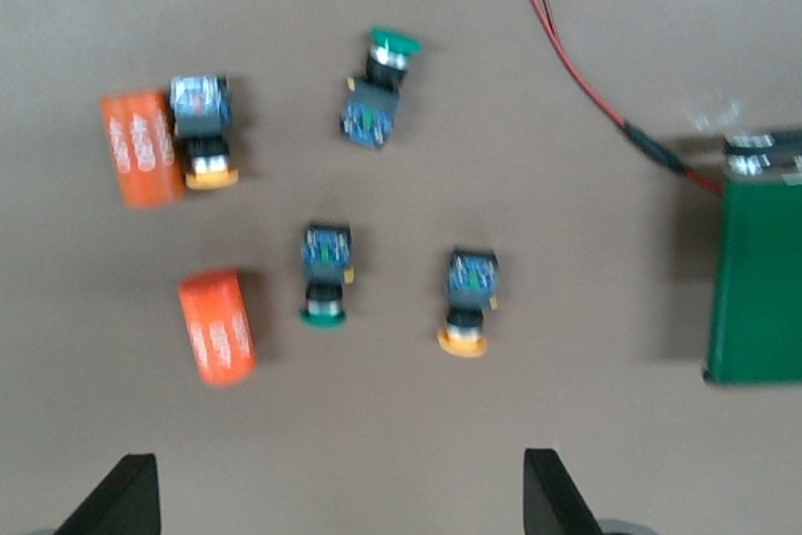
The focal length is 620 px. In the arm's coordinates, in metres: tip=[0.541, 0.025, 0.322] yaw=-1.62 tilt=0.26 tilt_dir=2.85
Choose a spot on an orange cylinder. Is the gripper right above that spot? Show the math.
Orange cylinder: pixel (135, 116)
Going straight down, the gripper lands at: (397, 168)
Gap right in the picture ≈ -0.182 m
Gap up in the picture ≈ 0.049 m
Picture right, in the arm's axes = (cos(yaw), sin(yaw)) = (cos(-1.62), sin(-1.62)) = (-0.049, -0.999)
Picture up, in the arm's axes = (-sin(yaw), cos(yaw)) = (0.999, -0.049)
Move = gap right * picture right + gap up * picture up = -0.182 * (-0.049, -0.999) + 0.049 * (0.999, -0.049) = (0.058, 0.179) m
Goal = tip + move = (0.541, 0.025) + (0.058, 0.179) = (0.599, 0.204) m
Distance to move = sqrt(0.058^2 + 0.179^2) = 0.188 m
Lined up (within 0.02 m)? 0.188 >= 0.02, so no
